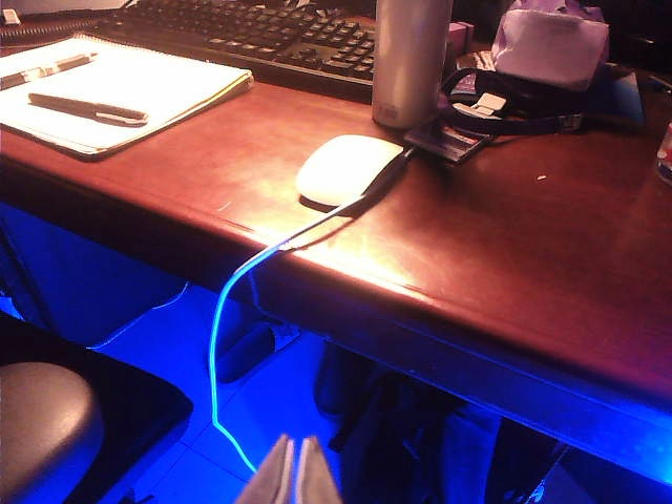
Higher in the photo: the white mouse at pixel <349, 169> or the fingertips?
The white mouse at pixel <349, 169>.
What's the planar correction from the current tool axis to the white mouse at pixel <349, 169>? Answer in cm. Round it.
1cm to the right, 5cm down.
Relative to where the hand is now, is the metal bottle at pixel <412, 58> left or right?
Right.
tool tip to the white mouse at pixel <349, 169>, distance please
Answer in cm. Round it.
30cm.
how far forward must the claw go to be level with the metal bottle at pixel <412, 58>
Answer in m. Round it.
0.39m.
